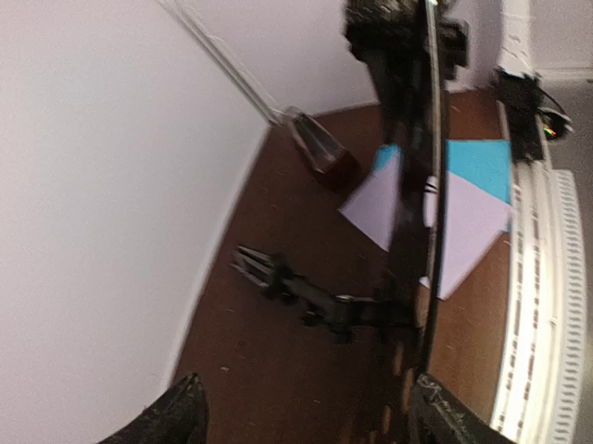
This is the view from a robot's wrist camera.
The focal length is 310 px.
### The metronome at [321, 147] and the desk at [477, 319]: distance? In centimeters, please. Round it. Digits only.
45

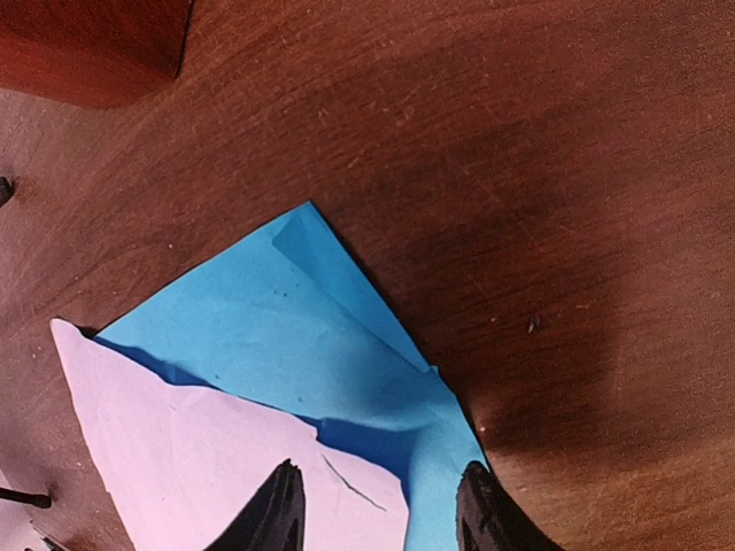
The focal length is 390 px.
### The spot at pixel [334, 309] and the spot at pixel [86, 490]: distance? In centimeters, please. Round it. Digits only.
31

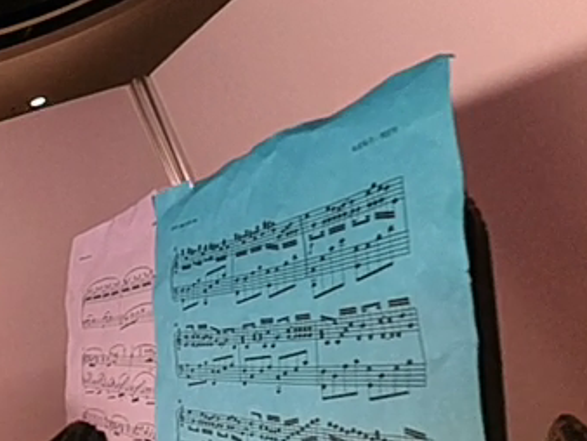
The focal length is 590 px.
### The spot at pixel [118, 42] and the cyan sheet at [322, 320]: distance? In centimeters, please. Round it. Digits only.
335

